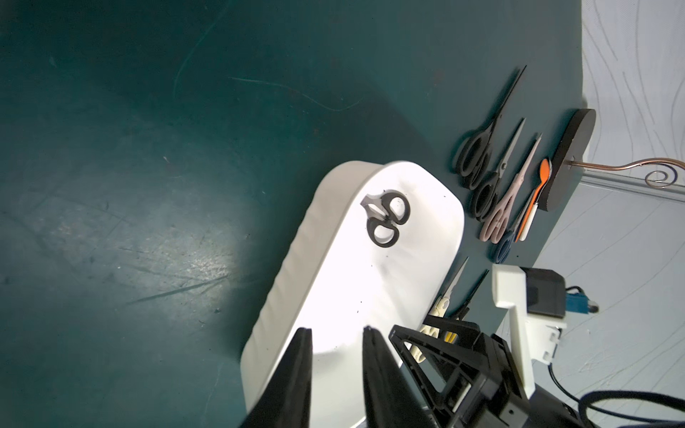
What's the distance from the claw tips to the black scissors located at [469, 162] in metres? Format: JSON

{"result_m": 0.303}

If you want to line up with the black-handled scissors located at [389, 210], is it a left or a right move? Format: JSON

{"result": "right"}

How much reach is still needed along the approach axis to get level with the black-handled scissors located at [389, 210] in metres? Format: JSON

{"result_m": 0.148}

